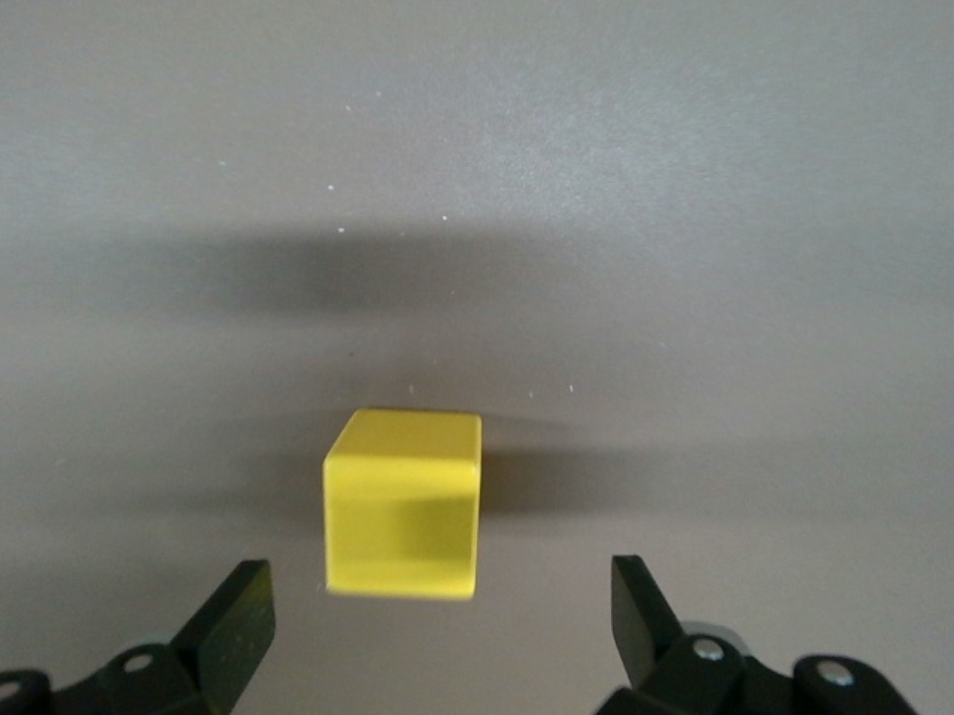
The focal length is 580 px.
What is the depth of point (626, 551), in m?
0.246
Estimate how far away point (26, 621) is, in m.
0.259
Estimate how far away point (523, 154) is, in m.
0.208
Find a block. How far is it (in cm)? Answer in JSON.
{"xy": [403, 468], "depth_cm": 18.3}
